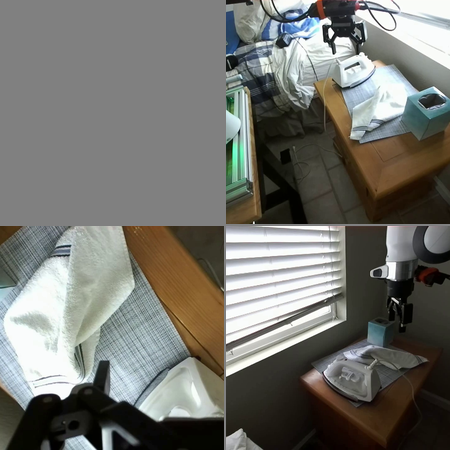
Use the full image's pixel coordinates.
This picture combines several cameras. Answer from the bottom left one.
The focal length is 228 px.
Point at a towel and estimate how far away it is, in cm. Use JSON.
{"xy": [69, 306], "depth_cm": 33.2}
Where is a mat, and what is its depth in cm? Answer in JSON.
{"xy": [142, 328], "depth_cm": 39.9}
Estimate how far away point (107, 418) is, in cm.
9.1
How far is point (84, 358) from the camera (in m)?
0.37
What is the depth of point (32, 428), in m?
0.09
